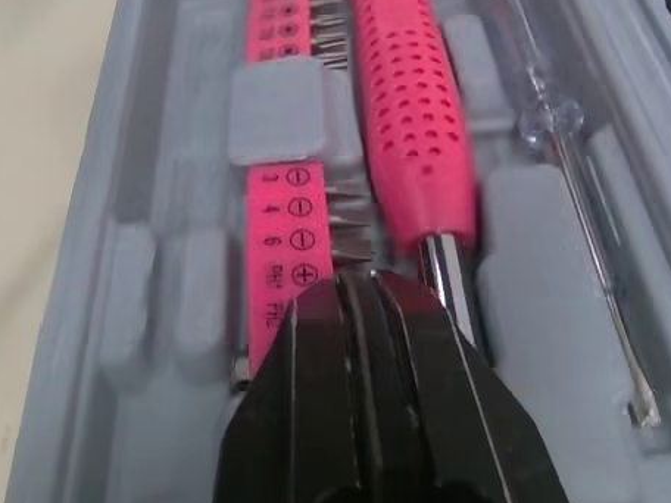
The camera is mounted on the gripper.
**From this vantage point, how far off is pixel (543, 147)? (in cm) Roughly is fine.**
12cm.

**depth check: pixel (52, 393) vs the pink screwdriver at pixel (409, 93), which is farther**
The pink screwdriver at pixel (409, 93).

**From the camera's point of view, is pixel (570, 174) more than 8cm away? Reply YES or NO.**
YES.

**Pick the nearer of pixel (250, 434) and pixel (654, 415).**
Pixel (250, 434).

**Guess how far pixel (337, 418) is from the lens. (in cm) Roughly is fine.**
6cm.

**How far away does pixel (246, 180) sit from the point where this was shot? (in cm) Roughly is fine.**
12cm.

